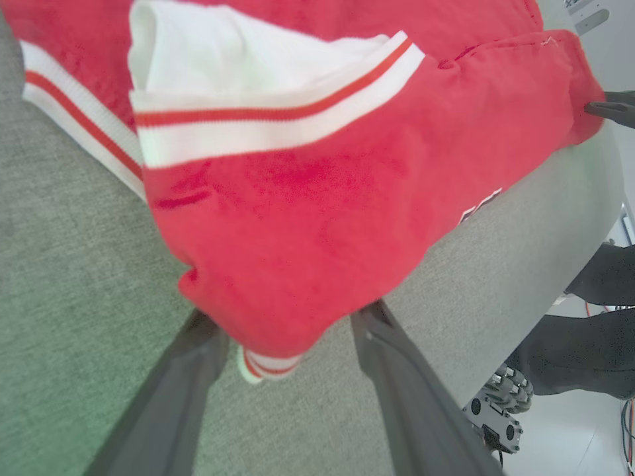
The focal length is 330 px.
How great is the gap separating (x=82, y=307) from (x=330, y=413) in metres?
0.12

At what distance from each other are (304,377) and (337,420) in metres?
0.03

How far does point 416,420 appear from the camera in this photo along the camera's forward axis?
64 mm

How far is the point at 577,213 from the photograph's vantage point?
0.32m

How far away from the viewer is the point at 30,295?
0.10 m

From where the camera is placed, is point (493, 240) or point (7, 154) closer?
point (7, 154)

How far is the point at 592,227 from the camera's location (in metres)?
0.34

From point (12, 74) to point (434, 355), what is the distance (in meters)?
0.24

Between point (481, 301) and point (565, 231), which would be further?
point (565, 231)

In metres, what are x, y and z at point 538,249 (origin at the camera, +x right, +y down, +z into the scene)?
(0.179, 0.009, 0.272)

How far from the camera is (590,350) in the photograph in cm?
60.1

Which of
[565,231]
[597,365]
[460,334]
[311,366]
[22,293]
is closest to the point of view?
[22,293]

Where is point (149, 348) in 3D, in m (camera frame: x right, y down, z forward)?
(-0.062, 0.041, 0.117)

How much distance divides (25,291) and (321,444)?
0.14m

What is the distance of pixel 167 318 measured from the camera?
121 millimetres

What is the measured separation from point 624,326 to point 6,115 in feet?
2.67

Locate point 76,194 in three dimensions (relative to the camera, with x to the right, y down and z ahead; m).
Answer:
(-0.087, -0.016, 0.111)

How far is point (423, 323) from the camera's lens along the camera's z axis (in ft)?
0.63

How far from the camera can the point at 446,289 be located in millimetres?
204

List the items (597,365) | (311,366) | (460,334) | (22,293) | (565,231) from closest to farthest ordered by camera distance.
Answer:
(22,293), (311,366), (460,334), (565,231), (597,365)

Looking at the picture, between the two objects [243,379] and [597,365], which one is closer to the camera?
[243,379]

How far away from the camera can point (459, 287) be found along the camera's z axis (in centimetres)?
21.2

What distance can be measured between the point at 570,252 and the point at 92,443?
367 millimetres
